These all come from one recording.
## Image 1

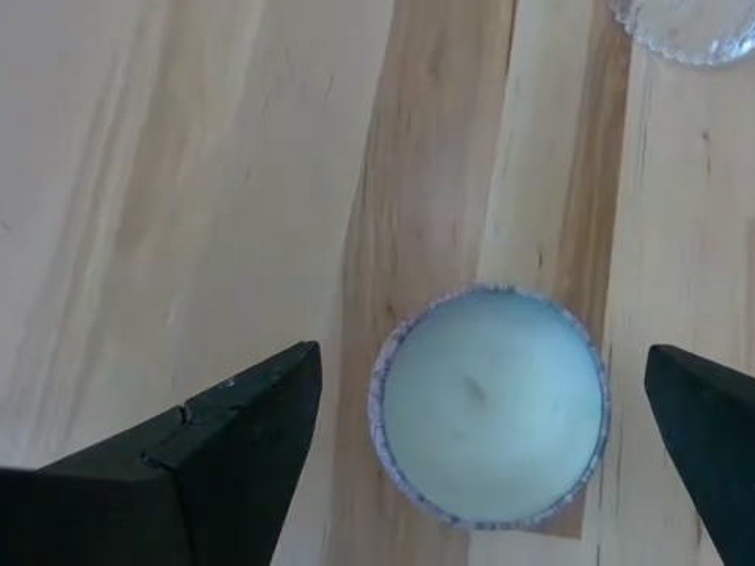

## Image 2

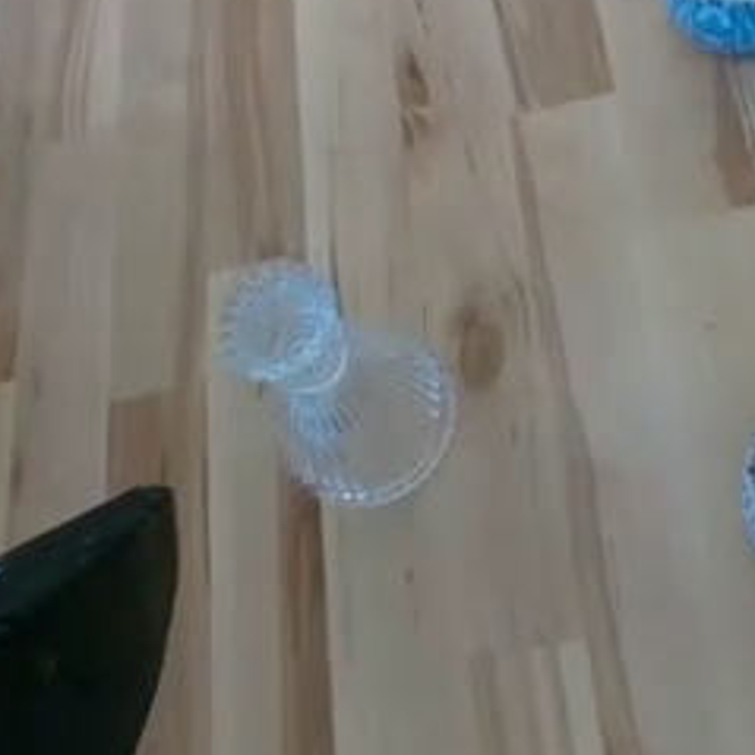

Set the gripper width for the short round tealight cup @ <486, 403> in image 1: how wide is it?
Measured across, the short round tealight cup @ <486, 403> in image 1 comes to 6.0 cm.
